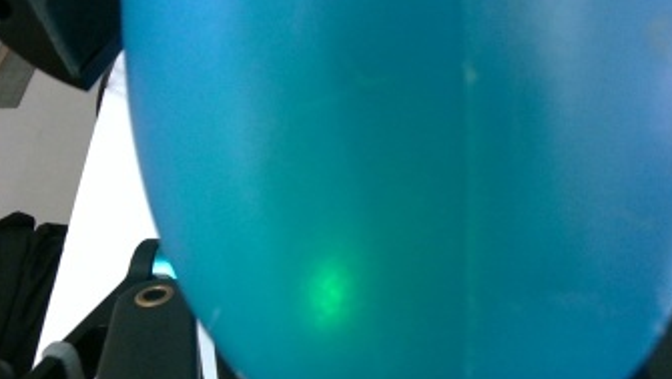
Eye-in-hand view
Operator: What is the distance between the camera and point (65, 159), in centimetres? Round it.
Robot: ~107cm
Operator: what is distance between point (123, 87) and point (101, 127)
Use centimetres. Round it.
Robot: ~4cm
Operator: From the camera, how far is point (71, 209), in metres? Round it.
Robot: ~0.99m
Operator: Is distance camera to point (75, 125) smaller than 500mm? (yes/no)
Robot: no
